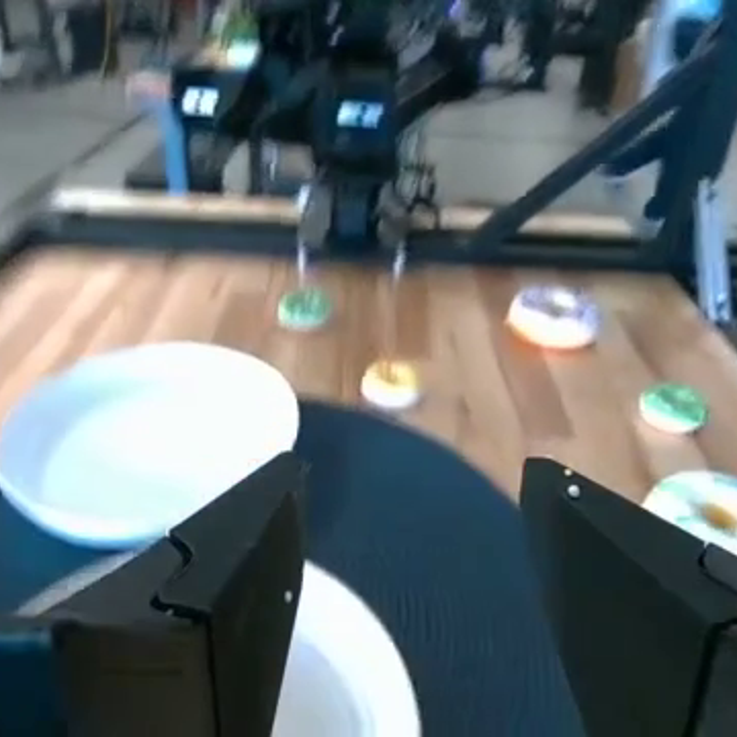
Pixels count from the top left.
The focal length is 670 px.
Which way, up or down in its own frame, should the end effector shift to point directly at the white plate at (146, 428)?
Move down.
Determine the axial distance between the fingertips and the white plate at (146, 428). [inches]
Looks like 13 in.
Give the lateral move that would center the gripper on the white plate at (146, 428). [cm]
That's 17 cm left.
